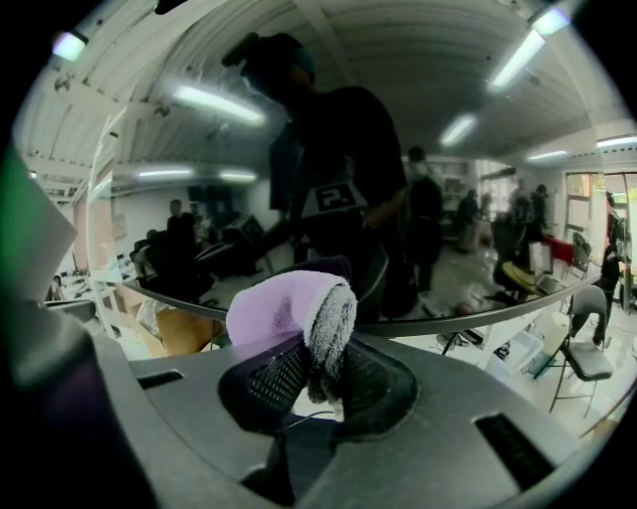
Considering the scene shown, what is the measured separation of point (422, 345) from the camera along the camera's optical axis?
1.690ft

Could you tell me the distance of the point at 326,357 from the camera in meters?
0.085

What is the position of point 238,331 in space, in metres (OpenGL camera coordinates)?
(-0.067, -0.060, -0.103)

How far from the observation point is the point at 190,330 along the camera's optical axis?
49.2 cm

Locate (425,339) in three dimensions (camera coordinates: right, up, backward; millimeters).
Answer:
(448, -367, -531)

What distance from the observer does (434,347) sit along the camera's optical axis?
487mm

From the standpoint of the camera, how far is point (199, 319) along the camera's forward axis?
21.88 inches

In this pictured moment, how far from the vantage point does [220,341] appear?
61.3 centimetres

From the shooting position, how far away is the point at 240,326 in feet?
0.336

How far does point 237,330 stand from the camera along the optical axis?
103mm

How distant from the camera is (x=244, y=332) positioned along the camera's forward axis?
0.102 meters
